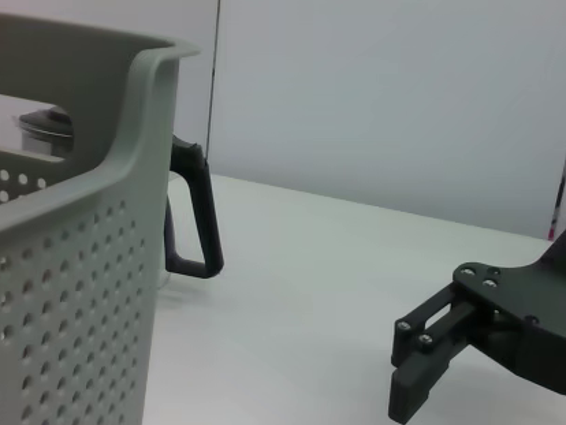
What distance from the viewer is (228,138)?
3.100 feet

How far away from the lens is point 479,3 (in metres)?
0.83

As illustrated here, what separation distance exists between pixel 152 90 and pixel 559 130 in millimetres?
643

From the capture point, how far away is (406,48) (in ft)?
2.84

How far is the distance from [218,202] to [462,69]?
0.28 meters

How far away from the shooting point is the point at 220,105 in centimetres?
93.8

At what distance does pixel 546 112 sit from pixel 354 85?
19.8cm

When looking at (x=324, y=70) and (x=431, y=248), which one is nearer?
(x=431, y=248)

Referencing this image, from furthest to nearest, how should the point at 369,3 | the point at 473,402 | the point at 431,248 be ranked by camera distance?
the point at 369,3 → the point at 431,248 → the point at 473,402

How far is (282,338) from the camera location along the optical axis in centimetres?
53.3

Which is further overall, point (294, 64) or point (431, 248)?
point (294, 64)

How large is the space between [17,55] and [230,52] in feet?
1.81

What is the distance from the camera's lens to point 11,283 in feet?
0.77

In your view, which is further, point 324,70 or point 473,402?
point 324,70

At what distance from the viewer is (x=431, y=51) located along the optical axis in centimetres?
85.8

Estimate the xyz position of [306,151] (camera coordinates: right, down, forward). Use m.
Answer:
(0.027, -0.068, 0.923)

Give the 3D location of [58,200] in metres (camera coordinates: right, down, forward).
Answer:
(-0.063, -0.003, 0.236)

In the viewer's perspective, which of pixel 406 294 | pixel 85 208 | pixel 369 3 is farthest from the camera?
pixel 369 3

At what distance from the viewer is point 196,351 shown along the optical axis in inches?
19.81

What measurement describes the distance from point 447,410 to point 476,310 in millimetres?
136

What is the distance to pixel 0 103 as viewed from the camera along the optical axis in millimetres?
619

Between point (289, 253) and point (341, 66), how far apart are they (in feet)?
0.91

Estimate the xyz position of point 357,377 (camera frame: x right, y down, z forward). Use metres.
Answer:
(0.044, 0.099, 0.492)
